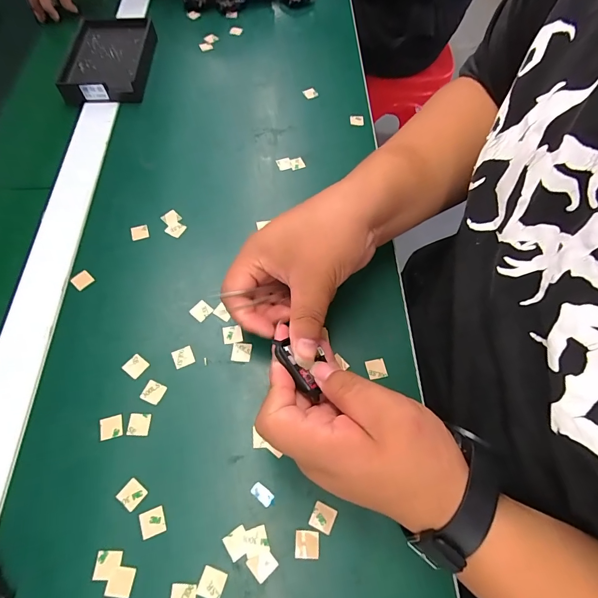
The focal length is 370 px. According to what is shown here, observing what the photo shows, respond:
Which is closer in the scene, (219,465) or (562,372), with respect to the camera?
(562,372)

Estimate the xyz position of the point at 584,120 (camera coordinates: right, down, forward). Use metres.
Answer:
(0.144, -0.090, 0.185)

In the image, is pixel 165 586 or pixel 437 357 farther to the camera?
pixel 437 357

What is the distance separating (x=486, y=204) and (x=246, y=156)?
0.827 feet

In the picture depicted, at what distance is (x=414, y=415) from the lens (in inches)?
7.94

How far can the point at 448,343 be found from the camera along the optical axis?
298 millimetres

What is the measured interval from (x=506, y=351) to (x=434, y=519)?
119 mm

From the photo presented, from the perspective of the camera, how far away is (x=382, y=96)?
38.76 inches

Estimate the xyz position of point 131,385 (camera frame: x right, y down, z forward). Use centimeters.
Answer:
(-13.1, 6.8, 28.5)

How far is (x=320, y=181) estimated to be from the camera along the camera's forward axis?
38.8 centimetres

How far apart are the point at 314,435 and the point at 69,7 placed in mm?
666

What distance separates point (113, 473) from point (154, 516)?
42mm

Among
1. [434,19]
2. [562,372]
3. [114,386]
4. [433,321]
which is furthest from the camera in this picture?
[434,19]

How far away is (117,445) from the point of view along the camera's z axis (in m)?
0.265

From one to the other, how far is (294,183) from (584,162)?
0.257 meters

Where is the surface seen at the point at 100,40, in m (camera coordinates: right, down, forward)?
(-0.247, -0.322, 0.456)

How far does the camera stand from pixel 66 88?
16.37 inches

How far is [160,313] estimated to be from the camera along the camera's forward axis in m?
0.317

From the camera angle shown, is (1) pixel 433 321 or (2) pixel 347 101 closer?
(1) pixel 433 321

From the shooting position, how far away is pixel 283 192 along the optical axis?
0.383 meters

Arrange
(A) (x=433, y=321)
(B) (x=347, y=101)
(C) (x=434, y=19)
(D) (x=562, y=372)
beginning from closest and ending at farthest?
(D) (x=562, y=372) → (A) (x=433, y=321) → (B) (x=347, y=101) → (C) (x=434, y=19)

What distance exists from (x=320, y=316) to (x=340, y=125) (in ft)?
0.919

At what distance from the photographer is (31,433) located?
0.859 feet
